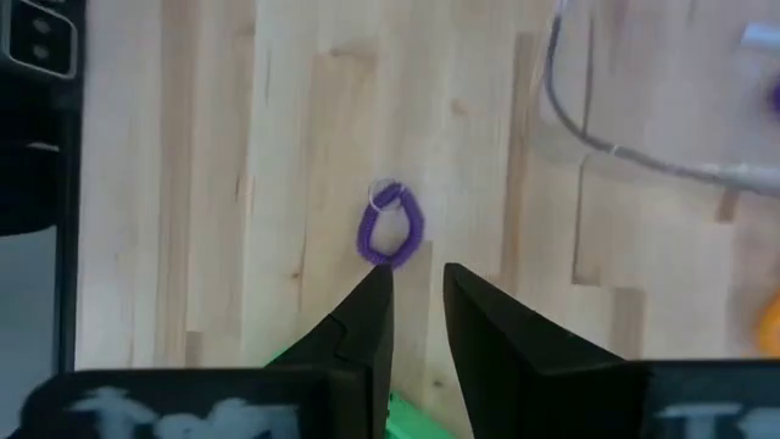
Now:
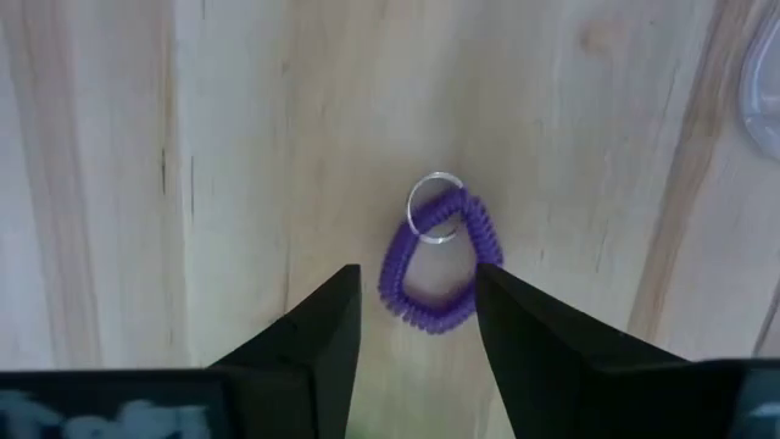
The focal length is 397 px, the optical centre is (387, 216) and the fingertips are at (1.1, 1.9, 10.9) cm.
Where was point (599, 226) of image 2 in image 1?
[475, 204]
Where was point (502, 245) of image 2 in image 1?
[424, 215]
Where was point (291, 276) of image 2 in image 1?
[307, 245]
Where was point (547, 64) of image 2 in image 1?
[438, 120]
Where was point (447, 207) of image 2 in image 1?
[391, 193]
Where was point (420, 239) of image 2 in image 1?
[378, 212]
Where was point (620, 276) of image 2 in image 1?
[491, 232]
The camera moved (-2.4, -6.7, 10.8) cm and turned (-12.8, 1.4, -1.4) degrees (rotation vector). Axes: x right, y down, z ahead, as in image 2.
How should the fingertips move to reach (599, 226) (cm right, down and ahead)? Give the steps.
Same point in image 1: (475, 204)
Lens distortion: small
With the camera's turn undone = (475, 204) rotated by (12.8, -1.4, 1.4) degrees = (469, 116)
Parallax in x = 469 - 599 = -130 px
Pixels from centre = 469 - 387 = 82 px
Depth = (focal length * move right - pixels from centre * move ahead) / parallax = (397 * (-2.4) - 82 * 10.8) / (-130) = (-952.8 - 885.6) / (-130) = -1838.4 / (-130) = 14.1 cm
Right of the camera = (x - centre x) * depth / focal length = (599 - 387) * 14.1 / 397 = 7.5 cm
Down from the camera = (y - centre y) * depth / focal length = (226 - 216) * 14.1 / 397 = 0.4 cm
Offset = (right, down, depth) - fingertips = (7.5, 0.4, 14.1) - (1.1, 1.9, 10.9) = (6.4, -1.5, 3.2) cm
Would the fingertips close on that exact spot? no
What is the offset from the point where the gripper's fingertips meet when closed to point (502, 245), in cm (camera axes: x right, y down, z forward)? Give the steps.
Same point in image 1: (424, 215)
Lens distortion: small
With the camera's turn undone = (424, 215) rotated by (12.8, -1.4, 1.4) degrees = (416, 126)
Parallax in y = 126 - 245 = -119 px
Pixels from centre = 126 - 216 = -90 px
Depth = (focal length * move down - pixels from centre * move ahead) / parallax = (397 * (-6.7) - (-90) * 10.8) / (-119) = (-2659.9 - (-972)) / (-119) = -1687.9 / (-119) = 14.2 cm
Right of the camera = (x - centre x) * depth / focal length = (502 - 387) * 14.2 / 397 = 4.1 cm
Down from the camera = (y - centre y) * depth / focal length = (245 - 216) * 14.2 / 397 = 1.0 cm
Offset = (right, down, depth) - fingertips = (4.1, 1.0, 14.2) - (1.1, 1.9, 10.9) = (3.0, -0.9, 3.3) cm
Would the fingertips close on that exact spot? no
